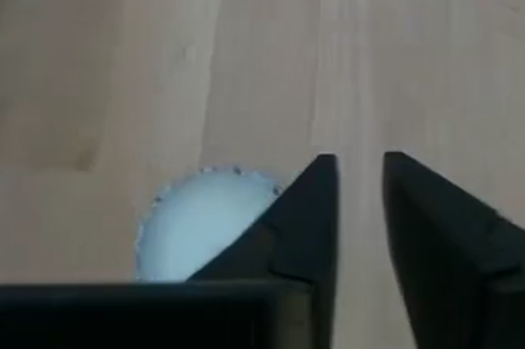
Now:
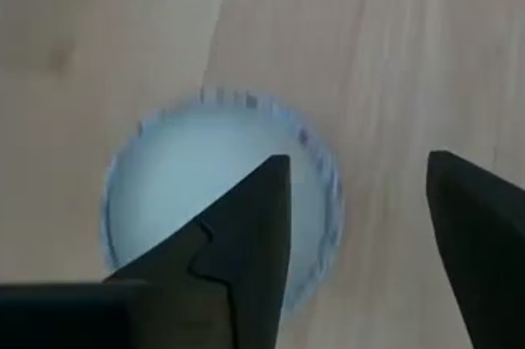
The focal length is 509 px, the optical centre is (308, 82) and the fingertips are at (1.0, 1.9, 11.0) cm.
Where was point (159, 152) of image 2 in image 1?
[174, 212]
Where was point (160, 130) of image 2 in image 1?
[174, 196]
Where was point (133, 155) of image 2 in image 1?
[155, 217]
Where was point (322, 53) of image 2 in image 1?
[287, 128]
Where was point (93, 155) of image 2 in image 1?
[119, 226]
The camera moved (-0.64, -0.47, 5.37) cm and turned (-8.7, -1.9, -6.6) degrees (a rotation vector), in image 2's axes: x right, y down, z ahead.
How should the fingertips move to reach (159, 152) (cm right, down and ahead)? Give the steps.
Same point in image 1: (174, 212)
Lens distortion: small
Without the rotation = (174, 212) rotated by (8.7, 1.9, 6.6) degrees = (186, 117)
Shift in y = 117 - 152 = -35 px
Pixels from centre = 117 - 82 = 35 px
Depth = (focal length * move down - pixels from centre * move ahead) / shift = (509 * (-0.47) - 35 * 5.37) / (-35) = (-239.23 - 187.95) / (-35) = -427.18 / (-35) = 12.2 cm
Right of the camera = (x - centre x) * depth / focal length = (159 - 308) * 12.2 / 509 = -3.6 cm
Down from the camera = (y - centre y) * depth / focal length = (152 - 82) * 12.2 / 509 = 1.7 cm
From the fingertips = (right, down, depth) - fingertips = (-3.6, 1.7, 12.2) - (1.0, 1.9, 11.0) = (-4.6, -0.2, 1.2) cm
Would closing now pinch that exact spot? maybe
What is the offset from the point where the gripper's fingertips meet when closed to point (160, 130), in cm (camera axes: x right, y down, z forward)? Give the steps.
Same point in image 1: (174, 196)
Lens distortion: small
Without the rotation = (174, 196) rotated by (8.7, 1.9, 6.6) degrees = (187, 102)
Shift in y = 102 - 130 = -28 px
Pixels from centre = 102 - 82 = 20 px
Depth = (focal length * move down - pixels from centre * move ahead) / shift = (509 * (-0.47) - 20 * 5.37) / (-28) = (-239.23 - 107.4) / (-28) = -346.63 / (-28) = 12.4 cm
Right of the camera = (x - centre x) * depth / focal length = (160 - 308) * 12.4 / 509 = -3.6 cm
Down from the camera = (y - centre y) * depth / focal length = (130 - 82) * 12.4 / 509 = 1.2 cm
From the fingertips = (right, down, depth) - fingertips = (-3.6, 1.2, 12.4) - (1.0, 1.9, 11.0) = (-4.6, -0.7, 1.4) cm
Would closing now pinch that exact spot? no
